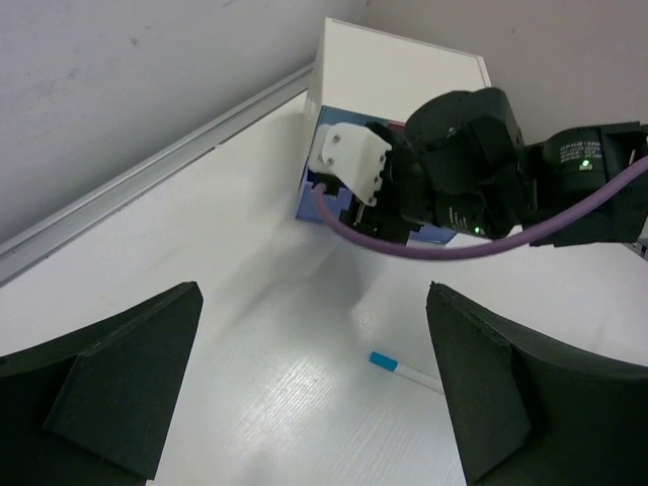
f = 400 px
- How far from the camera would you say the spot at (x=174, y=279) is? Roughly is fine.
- 18 in
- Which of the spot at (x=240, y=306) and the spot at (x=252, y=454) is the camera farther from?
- the spot at (x=240, y=306)
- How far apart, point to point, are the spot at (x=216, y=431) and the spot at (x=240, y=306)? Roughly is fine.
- 5 in
